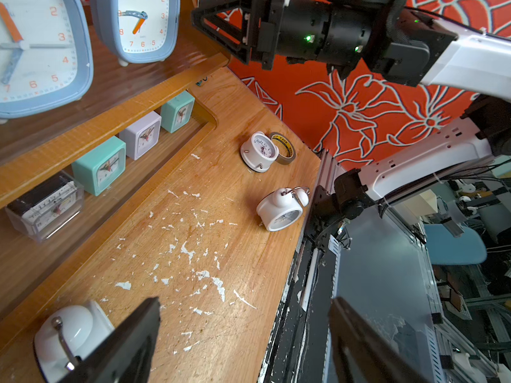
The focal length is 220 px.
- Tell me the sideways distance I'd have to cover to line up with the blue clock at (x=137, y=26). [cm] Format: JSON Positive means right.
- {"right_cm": -11.8}
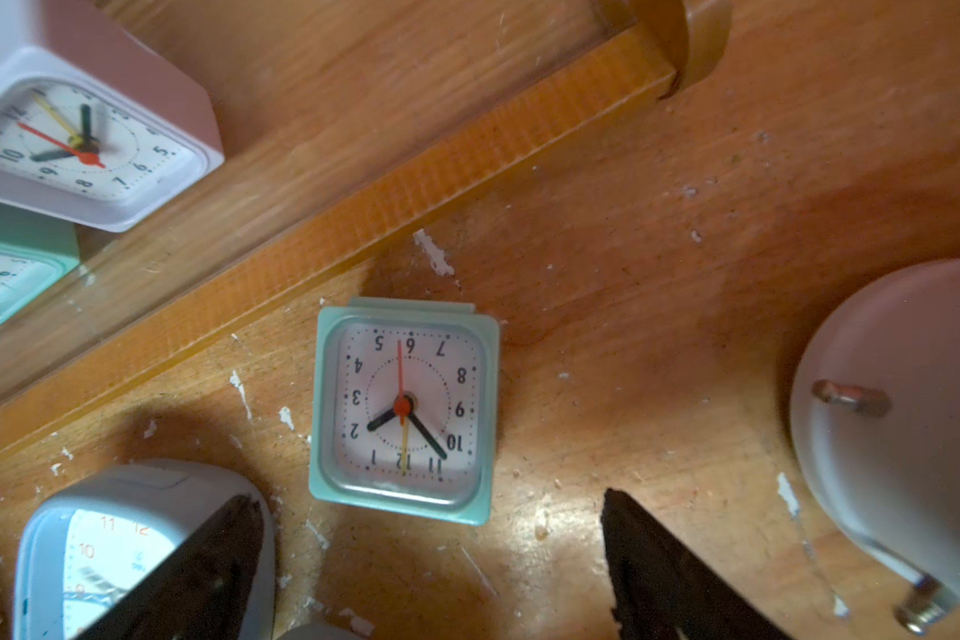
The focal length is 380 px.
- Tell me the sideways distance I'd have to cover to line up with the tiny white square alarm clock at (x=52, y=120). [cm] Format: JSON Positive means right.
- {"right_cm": -11.0}
